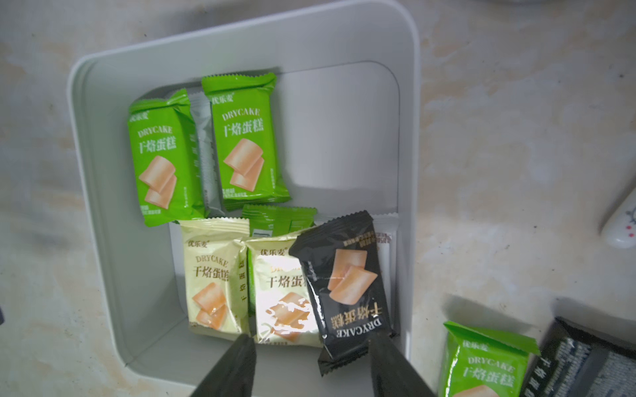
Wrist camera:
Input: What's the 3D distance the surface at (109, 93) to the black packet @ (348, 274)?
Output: 17.9 cm
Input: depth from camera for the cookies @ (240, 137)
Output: 14.4 cm
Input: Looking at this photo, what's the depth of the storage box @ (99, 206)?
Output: 13.8 cm
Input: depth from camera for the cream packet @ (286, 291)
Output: 14.0 cm
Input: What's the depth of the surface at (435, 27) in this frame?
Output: 13.2 cm
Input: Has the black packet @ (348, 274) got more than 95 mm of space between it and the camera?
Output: yes
